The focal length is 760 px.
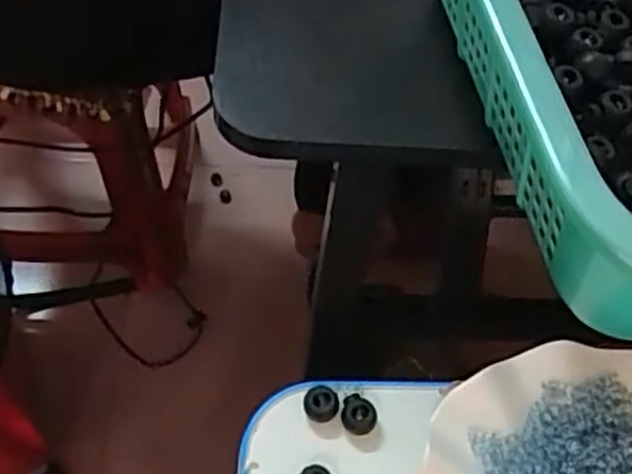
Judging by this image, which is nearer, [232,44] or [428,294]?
[232,44]

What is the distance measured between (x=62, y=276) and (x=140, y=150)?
0.335 meters

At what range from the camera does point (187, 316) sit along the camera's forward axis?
1085 mm

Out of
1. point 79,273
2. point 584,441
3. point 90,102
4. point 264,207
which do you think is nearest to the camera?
point 584,441

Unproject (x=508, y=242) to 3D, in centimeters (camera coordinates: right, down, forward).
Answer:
(13.5, 0.3, 52.9)

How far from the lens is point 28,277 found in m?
1.126

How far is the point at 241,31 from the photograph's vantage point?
384mm

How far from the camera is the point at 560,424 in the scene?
382 mm

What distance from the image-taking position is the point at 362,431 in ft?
1.273

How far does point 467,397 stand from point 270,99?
6.97 inches

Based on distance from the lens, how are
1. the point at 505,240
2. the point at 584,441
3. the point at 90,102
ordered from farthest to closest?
the point at 90,102 > the point at 505,240 > the point at 584,441

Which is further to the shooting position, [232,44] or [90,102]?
[90,102]

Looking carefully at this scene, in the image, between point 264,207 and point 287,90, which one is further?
point 264,207

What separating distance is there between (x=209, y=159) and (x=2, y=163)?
0.339m

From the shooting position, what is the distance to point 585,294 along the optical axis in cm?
30.9

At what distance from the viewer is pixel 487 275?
1.793ft

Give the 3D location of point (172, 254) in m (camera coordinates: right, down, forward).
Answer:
(-0.197, 0.022, 1.050)

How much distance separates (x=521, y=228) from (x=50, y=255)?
73.1 cm

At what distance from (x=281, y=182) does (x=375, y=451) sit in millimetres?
912

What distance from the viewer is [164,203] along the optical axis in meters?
0.996

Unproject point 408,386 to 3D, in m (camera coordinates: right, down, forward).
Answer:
(0.049, 0.078, 0.406)

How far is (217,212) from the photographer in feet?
4.130

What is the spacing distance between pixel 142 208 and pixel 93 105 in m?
0.196
